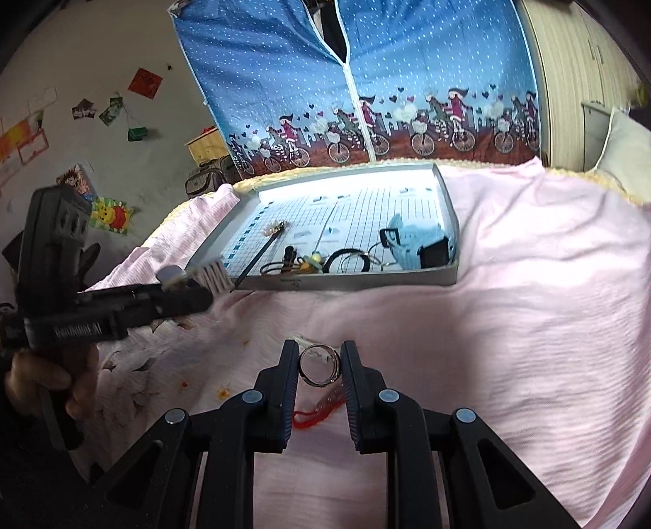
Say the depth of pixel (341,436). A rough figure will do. 13cm
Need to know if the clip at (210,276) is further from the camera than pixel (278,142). nope
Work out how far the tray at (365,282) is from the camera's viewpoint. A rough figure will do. 23cm
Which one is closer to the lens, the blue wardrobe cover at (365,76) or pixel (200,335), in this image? pixel (200,335)
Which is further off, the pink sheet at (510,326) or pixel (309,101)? pixel (309,101)
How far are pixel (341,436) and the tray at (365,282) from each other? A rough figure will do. 14cm
